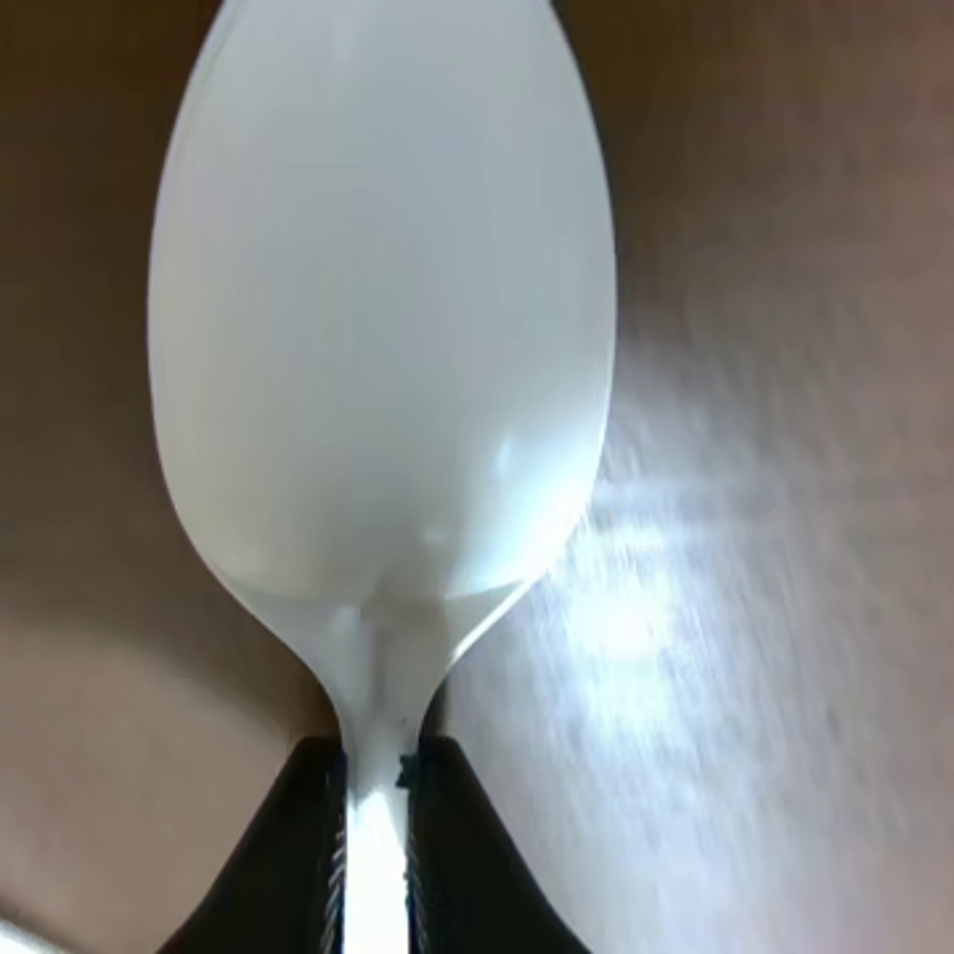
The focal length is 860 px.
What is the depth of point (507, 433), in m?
0.073
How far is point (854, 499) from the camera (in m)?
0.080
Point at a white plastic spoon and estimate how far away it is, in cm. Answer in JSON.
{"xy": [380, 287], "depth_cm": 6.7}
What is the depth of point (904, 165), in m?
0.065
